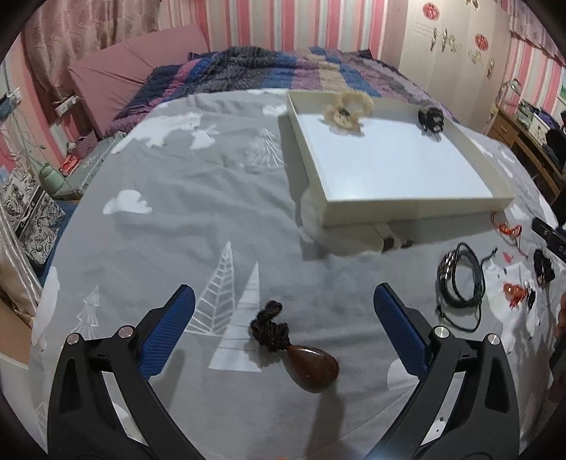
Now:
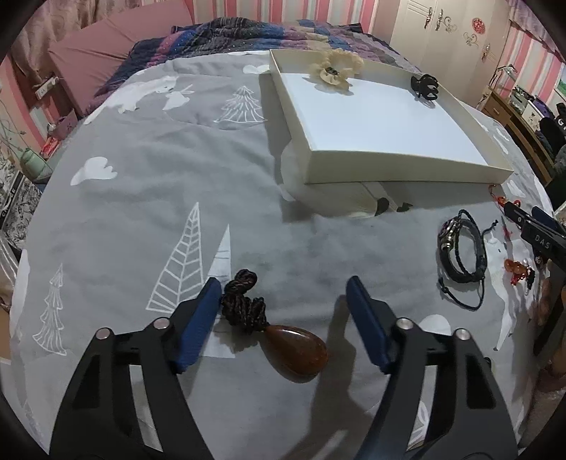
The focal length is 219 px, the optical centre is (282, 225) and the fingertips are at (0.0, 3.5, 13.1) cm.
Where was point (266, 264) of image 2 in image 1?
[289, 296]
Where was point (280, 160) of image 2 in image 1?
[300, 205]
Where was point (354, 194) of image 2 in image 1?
[364, 234]
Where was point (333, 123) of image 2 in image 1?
[346, 168]
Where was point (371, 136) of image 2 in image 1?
[381, 179]
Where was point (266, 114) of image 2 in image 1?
[286, 158]
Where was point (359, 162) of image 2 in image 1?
[368, 208]
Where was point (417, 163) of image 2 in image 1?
[420, 205]
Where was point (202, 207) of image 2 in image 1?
[233, 246]
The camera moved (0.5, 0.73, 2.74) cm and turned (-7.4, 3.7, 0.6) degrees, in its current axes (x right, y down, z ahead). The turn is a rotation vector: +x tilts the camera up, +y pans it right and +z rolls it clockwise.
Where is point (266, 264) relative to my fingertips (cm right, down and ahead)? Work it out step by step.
Match in image 1: (289, 296)
Lens distortion: small
With the camera's turn undone = (289, 296) rotated by (7.4, -3.7, -0.6) degrees = (275, 266)
Shift in x = 275 - 266 = 9 px, too small to triangulate
Depth ≈ 12.9 cm
Right of the camera = (x - centre x) * depth / focal length = (266 - 282) * 12.9 / 219 = -0.9 cm
Down from the camera = (y - centre y) * depth / focal length = (264 - 225) * 12.9 / 219 = 2.3 cm
Offset = (right, down, depth) - fingertips = (-0.9, 2.3, 12.9) - (0.0, 3.5, 13.1) = (-0.9, -1.2, -0.2) cm
Between the fingers? maybe
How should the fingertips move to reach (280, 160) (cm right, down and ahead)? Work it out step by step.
Match in image 1: (300, 205)
Lens distortion: too large to triangulate
Depth ≈ 16.9 cm
Right of the camera ≈ -0.2 cm
Down from the camera ≈ -5.2 cm
Offset = (right, down, depth) - fingertips = (-0.2, -5.2, 16.9) - (0.0, 3.5, 13.1) = (-0.2, -8.7, 3.8) cm
Between the fingers? no
